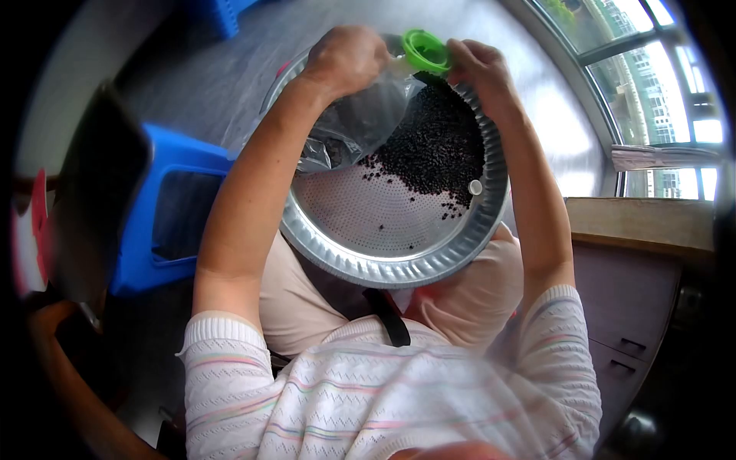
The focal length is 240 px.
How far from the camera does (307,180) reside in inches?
16.01

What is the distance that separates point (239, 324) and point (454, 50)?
0.34 m

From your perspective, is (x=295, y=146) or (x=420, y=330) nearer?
(x=295, y=146)

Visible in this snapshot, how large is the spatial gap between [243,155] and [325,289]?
2.157 ft

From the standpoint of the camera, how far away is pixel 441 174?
0.46 m

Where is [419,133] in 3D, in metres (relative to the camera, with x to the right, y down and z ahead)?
(0.094, -0.175, 0.437)

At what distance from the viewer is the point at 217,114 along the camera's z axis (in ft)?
1.98

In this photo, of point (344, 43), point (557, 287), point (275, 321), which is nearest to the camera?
point (344, 43)

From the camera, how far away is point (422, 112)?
440 millimetres

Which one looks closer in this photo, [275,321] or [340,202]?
[275,321]

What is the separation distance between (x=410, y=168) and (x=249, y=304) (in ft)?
1.18

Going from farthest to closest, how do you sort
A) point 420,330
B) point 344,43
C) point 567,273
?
point 420,330
point 567,273
point 344,43

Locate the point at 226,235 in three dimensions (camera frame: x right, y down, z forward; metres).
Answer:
(-0.125, 0.012, 0.175)

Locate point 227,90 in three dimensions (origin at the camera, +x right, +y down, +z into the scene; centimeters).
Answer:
(-49.4, -45.1, 60.1)

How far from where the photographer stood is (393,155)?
0.43m

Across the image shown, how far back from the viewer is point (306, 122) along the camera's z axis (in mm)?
179

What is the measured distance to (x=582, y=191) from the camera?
103.8cm

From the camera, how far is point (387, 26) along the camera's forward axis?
0.72m

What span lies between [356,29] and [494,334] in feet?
1.61

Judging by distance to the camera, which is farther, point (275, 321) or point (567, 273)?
point (275, 321)

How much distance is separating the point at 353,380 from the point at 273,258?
0.18m

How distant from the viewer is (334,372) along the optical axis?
0.621 feet

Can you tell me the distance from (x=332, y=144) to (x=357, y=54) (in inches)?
6.77
